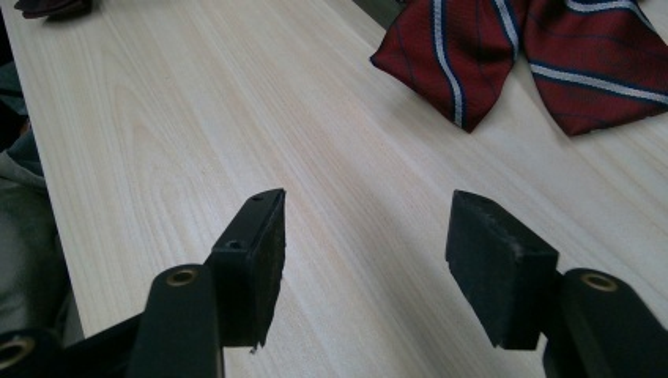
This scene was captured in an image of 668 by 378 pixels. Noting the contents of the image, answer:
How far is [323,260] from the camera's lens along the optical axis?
16.3 cm

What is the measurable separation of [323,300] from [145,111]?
16.9 cm

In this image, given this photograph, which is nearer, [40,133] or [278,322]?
[278,322]

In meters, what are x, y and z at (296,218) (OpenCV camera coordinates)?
(-0.018, 0.015, 0.173)

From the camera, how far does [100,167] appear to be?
21.5 centimetres

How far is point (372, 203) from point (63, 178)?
7.85 inches

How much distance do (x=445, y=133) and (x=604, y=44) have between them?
7.8 centimetres

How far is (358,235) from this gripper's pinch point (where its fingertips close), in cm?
5.4

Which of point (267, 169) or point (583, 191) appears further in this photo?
point (267, 169)

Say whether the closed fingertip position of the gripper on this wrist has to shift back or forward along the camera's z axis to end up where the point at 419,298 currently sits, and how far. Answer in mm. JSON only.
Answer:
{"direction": "forward", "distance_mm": 36}

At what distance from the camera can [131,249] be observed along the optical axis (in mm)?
188

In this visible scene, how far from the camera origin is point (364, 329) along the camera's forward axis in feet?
0.487

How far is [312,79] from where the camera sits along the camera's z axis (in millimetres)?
201

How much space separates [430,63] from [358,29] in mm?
66

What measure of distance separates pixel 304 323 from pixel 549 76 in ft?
0.532

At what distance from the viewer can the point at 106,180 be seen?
210mm

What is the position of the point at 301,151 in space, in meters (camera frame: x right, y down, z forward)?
(-0.017, -0.020, 0.186)

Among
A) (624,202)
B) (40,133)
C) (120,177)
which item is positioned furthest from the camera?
(40,133)

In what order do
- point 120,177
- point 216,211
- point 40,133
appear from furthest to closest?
point 40,133 → point 120,177 → point 216,211

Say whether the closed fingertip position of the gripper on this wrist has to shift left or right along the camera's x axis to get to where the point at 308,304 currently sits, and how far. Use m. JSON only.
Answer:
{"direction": "left", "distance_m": 0.021}

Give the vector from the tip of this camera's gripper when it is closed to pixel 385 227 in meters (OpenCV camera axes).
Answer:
(0.016, 0.012, 0.050)

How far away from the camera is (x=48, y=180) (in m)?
0.221

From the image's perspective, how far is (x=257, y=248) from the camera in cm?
7.3

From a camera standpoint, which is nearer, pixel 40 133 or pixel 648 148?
pixel 648 148

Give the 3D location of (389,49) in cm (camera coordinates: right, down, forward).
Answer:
(2.6, -6.5, 16.1)

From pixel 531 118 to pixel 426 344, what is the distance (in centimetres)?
11.6

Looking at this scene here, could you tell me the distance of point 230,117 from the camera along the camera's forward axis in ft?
0.672
